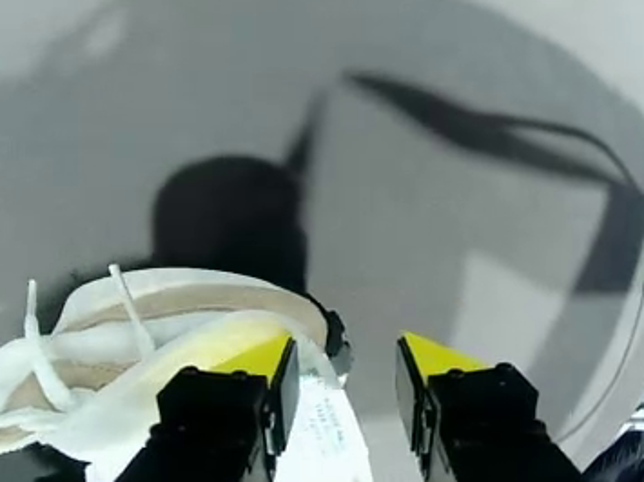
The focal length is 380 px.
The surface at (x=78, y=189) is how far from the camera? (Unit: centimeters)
15.1cm
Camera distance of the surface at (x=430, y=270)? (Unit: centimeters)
20.6cm
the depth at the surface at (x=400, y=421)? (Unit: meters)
0.212m
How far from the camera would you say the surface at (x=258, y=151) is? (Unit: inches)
6.8in
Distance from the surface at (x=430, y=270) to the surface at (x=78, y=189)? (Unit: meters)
0.184m
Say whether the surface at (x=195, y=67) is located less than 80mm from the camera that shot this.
no
